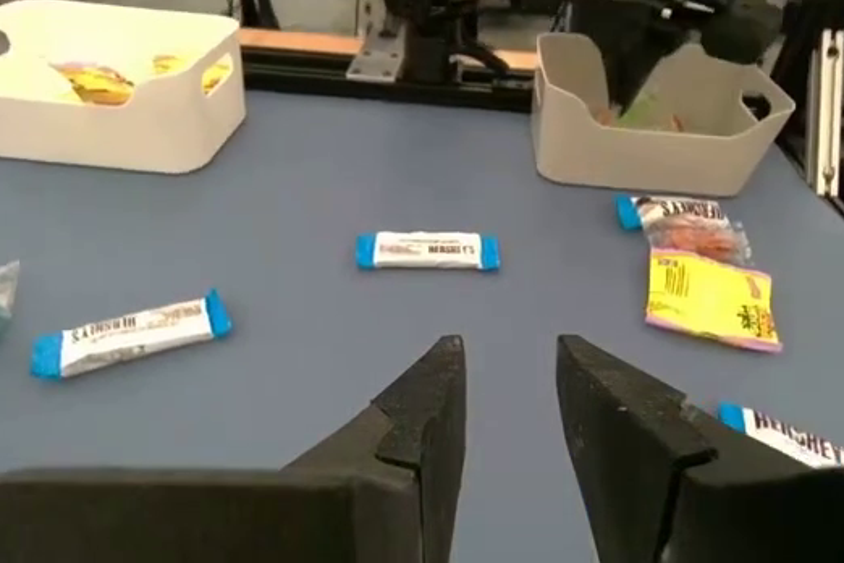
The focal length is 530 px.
Is the slim blue-and-white candy bar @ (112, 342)'s center x pixel coordinate greater than the yellow Sour Patch packet @ (708, 301)'s?
No.
If the yellow Sour Patch packet @ (708, 301) tows the slim blue-and-white candy bar behind it, which way is the pair heading in the image, right or left?
Right.
If the white bin @ (162, 133) were pushed sideways toward the image's middle, would it go left or right?
Right.
